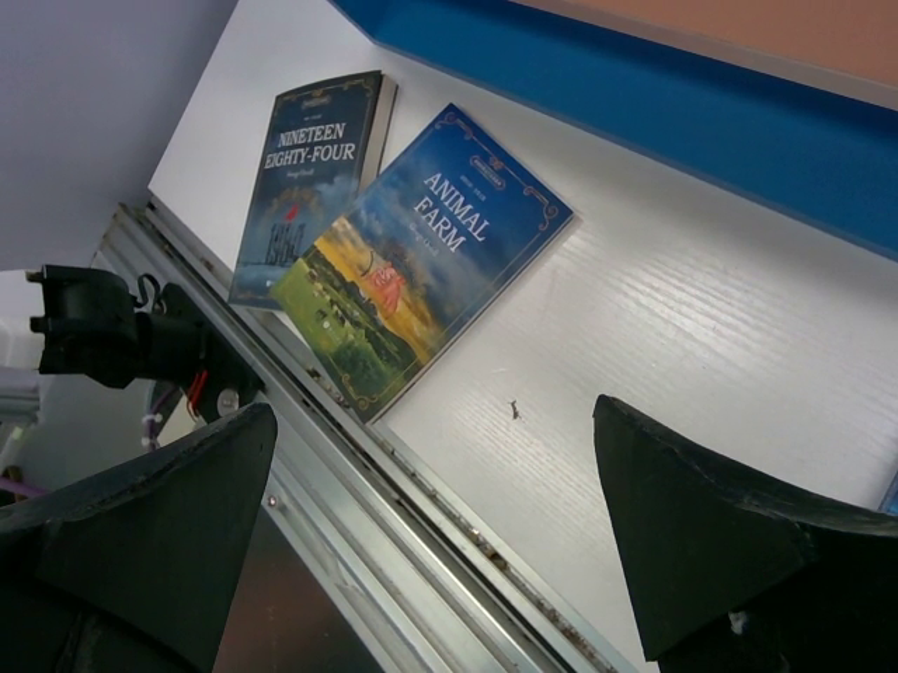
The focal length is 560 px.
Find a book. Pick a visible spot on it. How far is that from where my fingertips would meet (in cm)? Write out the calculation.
Where the fingertips would meet: at (431, 412), depth: about 14.9 cm
Book: at (456, 218), depth: about 39.4 cm
Ahead = object depth - fingertip depth = 39.4 - 14.9 = 24.5 cm
Right of the fingertips: about 0.9 cm
Down from the fingertips: about -10.6 cm
Straight-line distance = sqrt(ahead^2 + right^2 + down^2) = sqrt(24.5^2 + 0.9^2 + (-10.6)^2) = 26.7 cm
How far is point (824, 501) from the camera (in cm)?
8.0
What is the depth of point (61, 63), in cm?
58.3
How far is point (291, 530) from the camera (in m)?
0.444
